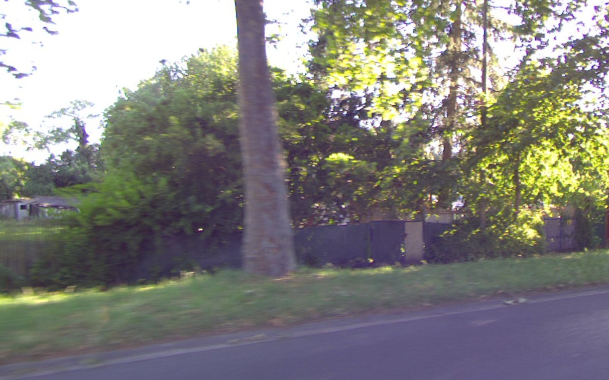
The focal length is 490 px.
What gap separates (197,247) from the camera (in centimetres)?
1365

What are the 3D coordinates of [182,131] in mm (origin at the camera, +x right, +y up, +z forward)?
(-2965, 1374, 12197)

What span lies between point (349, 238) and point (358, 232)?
39 cm

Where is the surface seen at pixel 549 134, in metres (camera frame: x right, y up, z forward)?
(7.57, 1.67, 15.00)

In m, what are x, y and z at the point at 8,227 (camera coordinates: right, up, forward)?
(-6.84, -0.83, 11.72)

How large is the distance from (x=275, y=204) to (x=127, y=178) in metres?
7.35

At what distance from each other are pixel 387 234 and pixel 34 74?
449 inches

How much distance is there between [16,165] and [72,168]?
5753 millimetres

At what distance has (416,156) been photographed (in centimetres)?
1749

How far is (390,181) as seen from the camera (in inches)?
732

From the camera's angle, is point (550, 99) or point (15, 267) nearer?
point (15, 267)

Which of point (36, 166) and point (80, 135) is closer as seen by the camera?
point (36, 166)

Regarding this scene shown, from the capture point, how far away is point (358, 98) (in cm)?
1996

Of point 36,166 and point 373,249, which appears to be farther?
point 36,166

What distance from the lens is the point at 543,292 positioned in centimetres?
735

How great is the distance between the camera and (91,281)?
11857mm

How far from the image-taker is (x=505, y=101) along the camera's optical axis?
13.2 m

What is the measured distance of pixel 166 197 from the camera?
12.3 m

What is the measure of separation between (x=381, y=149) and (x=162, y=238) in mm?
8409

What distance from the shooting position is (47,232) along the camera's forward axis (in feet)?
39.7

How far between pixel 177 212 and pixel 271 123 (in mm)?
6804

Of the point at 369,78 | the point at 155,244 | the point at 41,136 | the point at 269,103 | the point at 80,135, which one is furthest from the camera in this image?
the point at 80,135

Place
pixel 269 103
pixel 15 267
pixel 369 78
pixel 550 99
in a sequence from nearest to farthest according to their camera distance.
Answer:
pixel 269 103 < pixel 369 78 < pixel 15 267 < pixel 550 99
